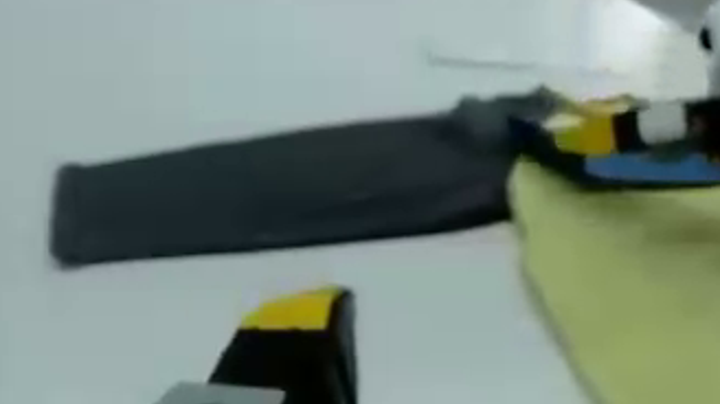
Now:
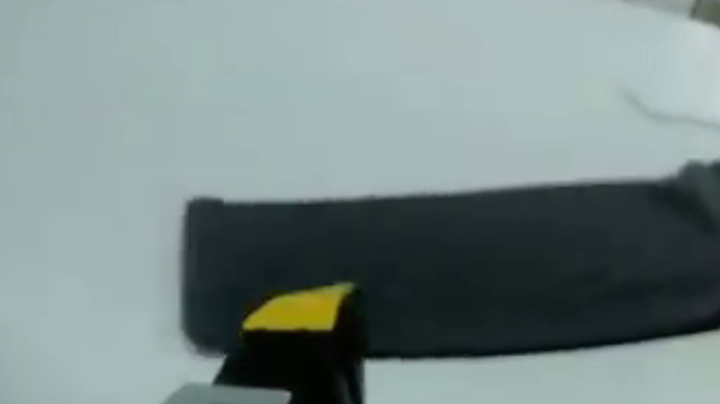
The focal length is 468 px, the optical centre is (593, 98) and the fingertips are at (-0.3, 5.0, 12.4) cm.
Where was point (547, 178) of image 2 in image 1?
[345, 119]
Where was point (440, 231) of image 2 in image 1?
[251, 167]
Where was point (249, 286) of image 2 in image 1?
[109, 219]
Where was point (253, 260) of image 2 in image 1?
[111, 201]
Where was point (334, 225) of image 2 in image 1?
[174, 169]
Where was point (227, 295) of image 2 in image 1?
[92, 227]
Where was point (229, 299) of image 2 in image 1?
[94, 229]
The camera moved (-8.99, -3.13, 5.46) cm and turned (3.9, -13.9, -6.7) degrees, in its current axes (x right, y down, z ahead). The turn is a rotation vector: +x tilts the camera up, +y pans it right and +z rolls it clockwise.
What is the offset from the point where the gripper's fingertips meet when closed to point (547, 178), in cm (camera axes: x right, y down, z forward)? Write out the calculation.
In image 1: (345, 119)
Lens distortion: too large to triangulate
Depth ≈ 31.4 cm
Right of the camera ≈ -3.2 cm
Down from the camera ≈ 5.5 cm
Offset = (right, down, depth) - fingertips = (-3.2, 5.5, 31.4) - (-0.3, 5.0, 12.4) = (-2.9, 0.5, 19.0) cm
Between the fingers? no
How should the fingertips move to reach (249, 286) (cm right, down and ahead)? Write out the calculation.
In image 1: (109, 219)
Lens distortion: too large to triangulate
Depth ≈ 14.7 cm
Right of the camera ≈ -14.8 cm
Down from the camera ≈ 8.0 cm
Offset = (right, down, depth) - fingertips = (-14.8, 8.0, 14.7) - (-0.3, 5.0, 12.4) = (-14.5, 3.0, 2.3) cm
Between the fingers? no
